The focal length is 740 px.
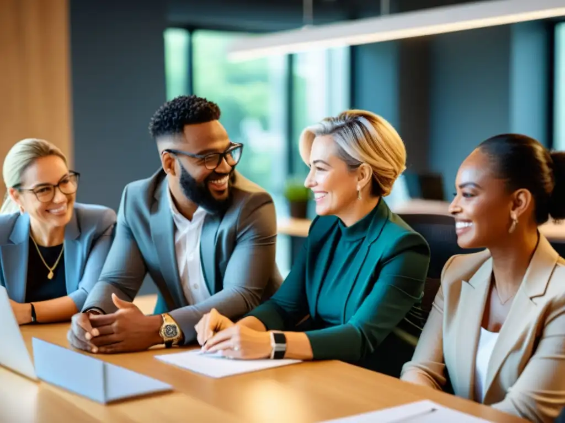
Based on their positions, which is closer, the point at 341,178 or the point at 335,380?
the point at 335,380

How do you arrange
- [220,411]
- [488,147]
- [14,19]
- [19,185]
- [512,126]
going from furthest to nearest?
[512,126] → [14,19] → [19,185] → [488,147] → [220,411]

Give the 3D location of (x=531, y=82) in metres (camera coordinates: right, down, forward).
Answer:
(2.35, -1.22, 7.03)

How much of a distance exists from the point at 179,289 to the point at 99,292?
27 centimetres

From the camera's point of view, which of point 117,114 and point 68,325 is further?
point 117,114

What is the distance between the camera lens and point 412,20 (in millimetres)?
3814

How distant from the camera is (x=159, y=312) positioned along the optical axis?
2.70 m

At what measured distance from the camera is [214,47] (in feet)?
23.3

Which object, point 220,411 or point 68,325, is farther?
point 68,325

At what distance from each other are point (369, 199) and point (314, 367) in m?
0.61

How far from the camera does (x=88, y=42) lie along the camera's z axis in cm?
554

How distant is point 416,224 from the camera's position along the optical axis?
233 centimetres

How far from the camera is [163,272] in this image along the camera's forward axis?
254 centimetres

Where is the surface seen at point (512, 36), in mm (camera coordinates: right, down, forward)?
(2131, -1625, 6902)

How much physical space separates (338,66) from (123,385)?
679 cm

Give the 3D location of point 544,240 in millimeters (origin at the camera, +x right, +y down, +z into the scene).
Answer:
(631, 71, 1793)

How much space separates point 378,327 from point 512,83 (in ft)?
18.0

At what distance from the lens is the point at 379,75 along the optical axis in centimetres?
776

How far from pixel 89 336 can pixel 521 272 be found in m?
1.14

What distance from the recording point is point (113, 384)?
1612mm

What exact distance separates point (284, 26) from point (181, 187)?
5.18 m

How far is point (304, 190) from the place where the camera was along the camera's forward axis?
6.30m

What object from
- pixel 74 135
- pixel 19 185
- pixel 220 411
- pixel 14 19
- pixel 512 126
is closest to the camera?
pixel 220 411
